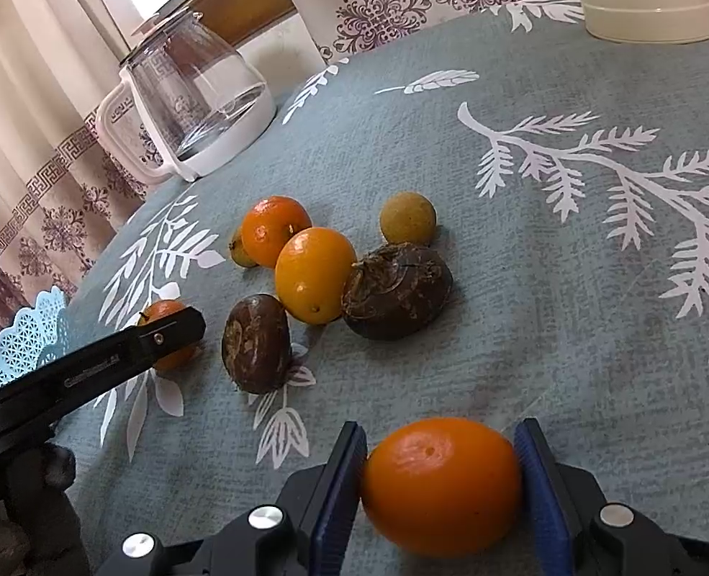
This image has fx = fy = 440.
In this photo, of point (362, 465) and point (685, 78), the more distant one is point (685, 78).
Comparing point (102, 292) and point (576, 76), the smaller distance from the camera belongs to point (576, 76).
Of point (124, 468) and point (484, 477), the camera is closer to point (484, 477).
The z-distance from the camera to point (146, 441) is 21.5 centimetres.
The distance of point (146, 441) from point (484, 477) is about 19.7 centimetres.
